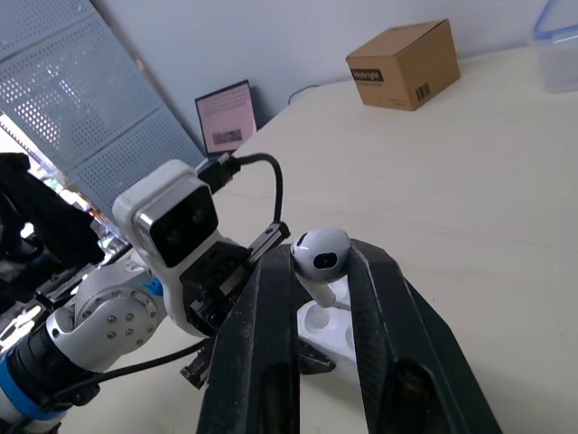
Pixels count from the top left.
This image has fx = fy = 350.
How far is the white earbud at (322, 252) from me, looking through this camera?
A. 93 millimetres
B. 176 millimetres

A

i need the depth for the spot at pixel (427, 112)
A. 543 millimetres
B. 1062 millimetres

A

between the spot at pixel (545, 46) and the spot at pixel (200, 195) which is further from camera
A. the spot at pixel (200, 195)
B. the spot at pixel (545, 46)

B

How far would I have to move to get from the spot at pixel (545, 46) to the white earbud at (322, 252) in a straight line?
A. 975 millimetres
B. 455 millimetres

B

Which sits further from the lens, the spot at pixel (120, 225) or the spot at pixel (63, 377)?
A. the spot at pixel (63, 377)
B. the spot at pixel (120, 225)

A

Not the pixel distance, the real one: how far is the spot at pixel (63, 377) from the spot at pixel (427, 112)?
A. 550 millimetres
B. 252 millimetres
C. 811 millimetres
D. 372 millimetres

A

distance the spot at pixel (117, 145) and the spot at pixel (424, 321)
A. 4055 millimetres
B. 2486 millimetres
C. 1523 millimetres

C

